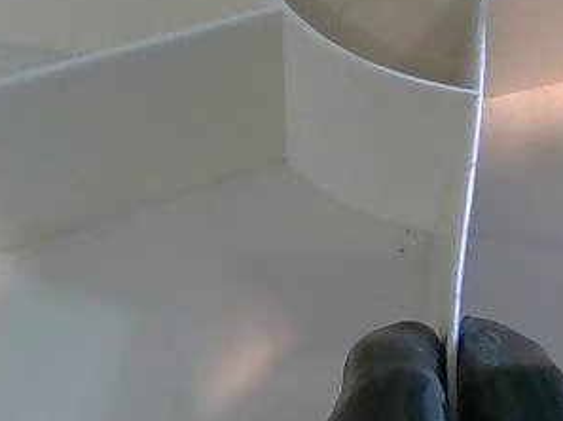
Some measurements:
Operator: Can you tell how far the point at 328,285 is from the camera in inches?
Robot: Approx. 5.4 inches
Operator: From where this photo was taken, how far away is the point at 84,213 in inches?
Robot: Approx. 5.8 inches
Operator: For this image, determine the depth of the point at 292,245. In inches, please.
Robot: Approx. 5.6 inches
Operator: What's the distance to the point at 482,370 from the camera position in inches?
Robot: Approx. 2.9 inches
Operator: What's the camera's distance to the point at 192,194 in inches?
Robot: Approx. 5.9 inches
